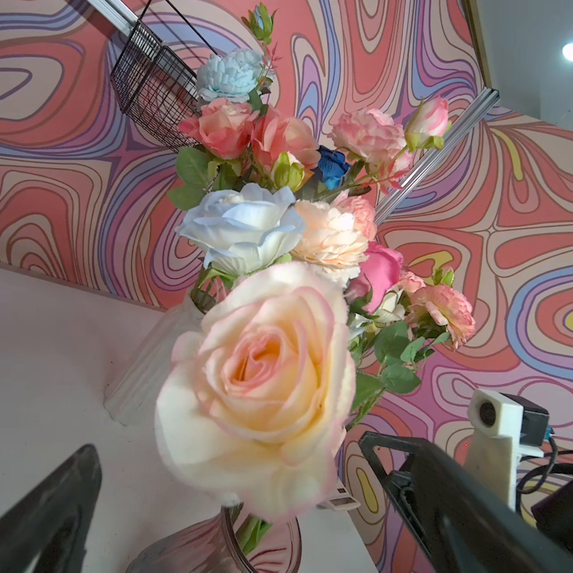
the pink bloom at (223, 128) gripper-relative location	left by 1 inch, up by 3 inches and forward by 12 inches
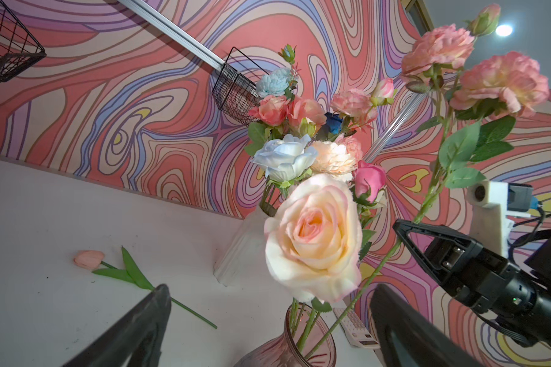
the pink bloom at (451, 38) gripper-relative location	right by 8 inches, up by 5 inches and forward by 8 inches
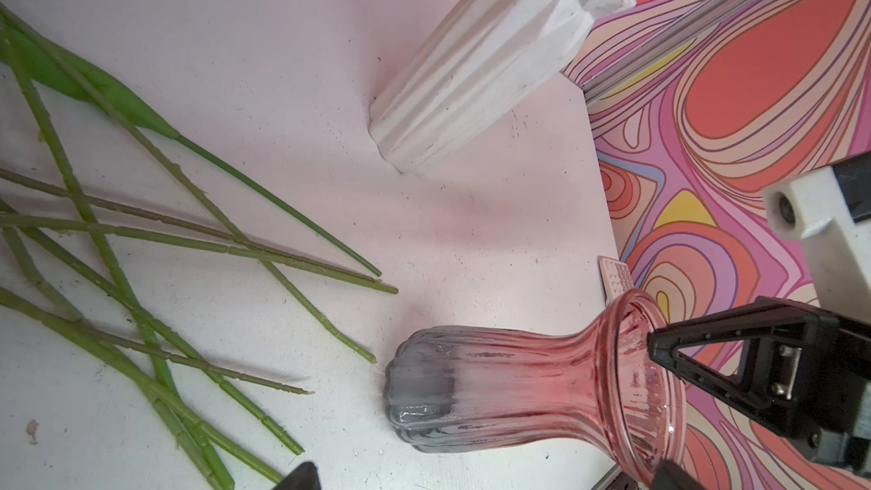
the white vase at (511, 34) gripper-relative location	right by 1 inch, up by 5 inches and forward by 9 inches
